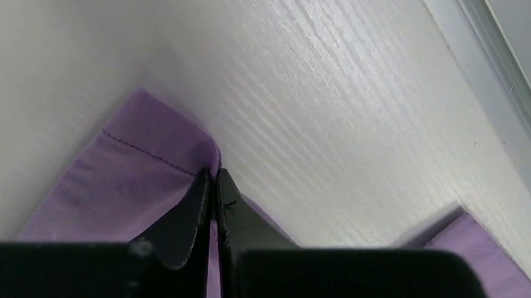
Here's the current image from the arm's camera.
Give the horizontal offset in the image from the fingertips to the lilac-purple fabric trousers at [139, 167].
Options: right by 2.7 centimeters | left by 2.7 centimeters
left by 2.7 centimeters
